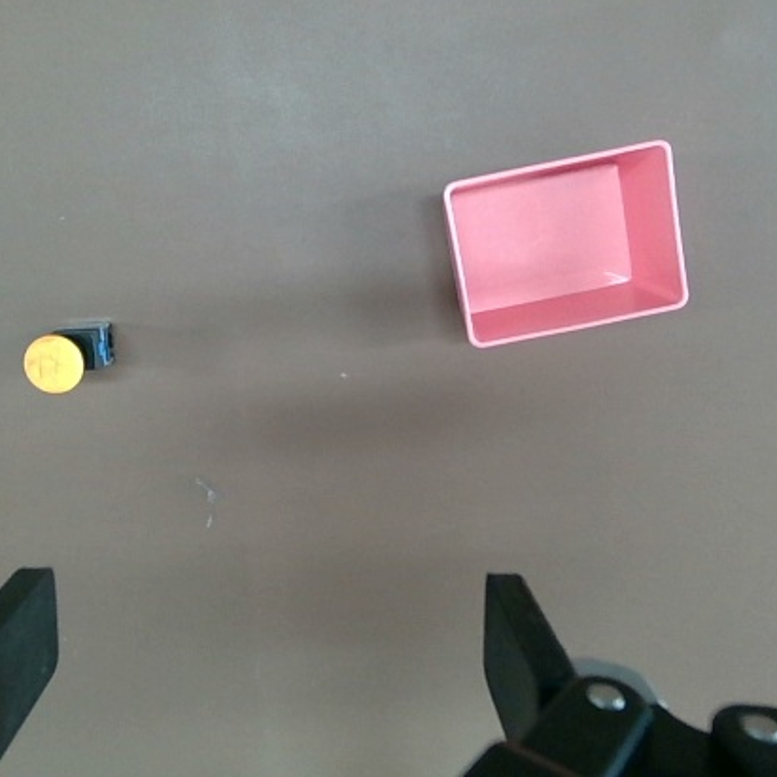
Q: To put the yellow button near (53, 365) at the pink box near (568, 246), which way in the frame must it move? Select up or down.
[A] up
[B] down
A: [A]
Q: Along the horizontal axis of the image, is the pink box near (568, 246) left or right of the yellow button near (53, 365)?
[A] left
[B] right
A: [B]
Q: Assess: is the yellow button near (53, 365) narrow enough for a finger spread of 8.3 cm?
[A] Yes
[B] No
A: [A]
